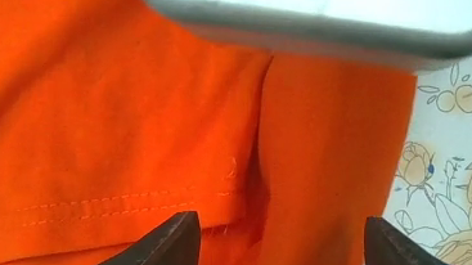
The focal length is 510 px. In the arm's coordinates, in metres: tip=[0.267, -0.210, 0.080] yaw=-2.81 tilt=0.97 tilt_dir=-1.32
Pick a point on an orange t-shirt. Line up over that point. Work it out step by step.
Orange t-shirt: at (58, 118)
Where the gripper would land: (274, 224)
Error right in the image ≈ -0.082 m
Error up in the image ≈ 0.040 m
Image right, in the arm's axes = (cos(yaw), sin(yaw)) = (cos(-2.81), sin(-2.81)) = (-0.946, -0.326)
Image up, in the arm's axes = (-sin(yaw), cos(yaw)) = (0.326, -0.946)
Move = error right × image right + error up × image up = -0.082 × (-0.946, -0.326) + 0.040 × (0.326, -0.946) = (0.091, -0.011) m
Goal = tip + move = (0.267, -0.210) + (0.091, -0.011) = (0.358, -0.221) m
Distance to move = √(0.091² + (-0.011)²) = 0.092 m
Lined up before moving (within 0.02 m)? 0.092 ≥ 0.02, so no
